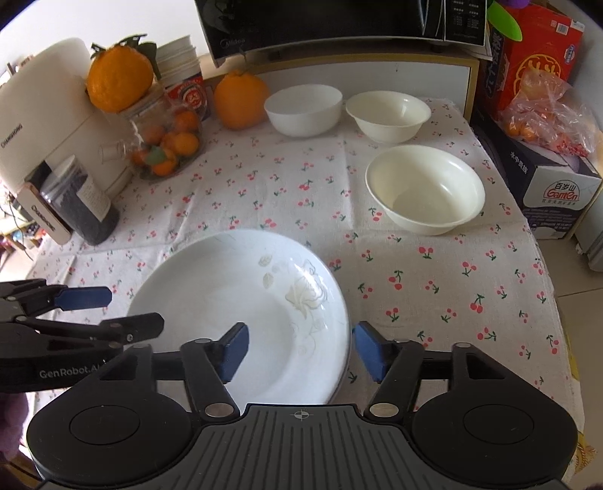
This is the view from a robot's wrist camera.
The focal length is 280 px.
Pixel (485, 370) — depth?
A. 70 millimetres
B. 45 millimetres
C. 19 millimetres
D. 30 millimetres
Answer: A.
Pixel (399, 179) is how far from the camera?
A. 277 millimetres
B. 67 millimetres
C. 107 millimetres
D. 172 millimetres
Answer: A.
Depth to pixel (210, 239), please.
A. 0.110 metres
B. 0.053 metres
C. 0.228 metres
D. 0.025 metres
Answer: C.
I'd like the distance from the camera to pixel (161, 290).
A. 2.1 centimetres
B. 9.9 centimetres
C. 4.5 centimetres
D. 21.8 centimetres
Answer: D.
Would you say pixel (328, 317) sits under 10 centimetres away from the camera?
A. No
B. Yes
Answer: A.
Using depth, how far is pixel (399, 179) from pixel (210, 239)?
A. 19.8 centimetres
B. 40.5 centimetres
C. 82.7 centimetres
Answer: A.
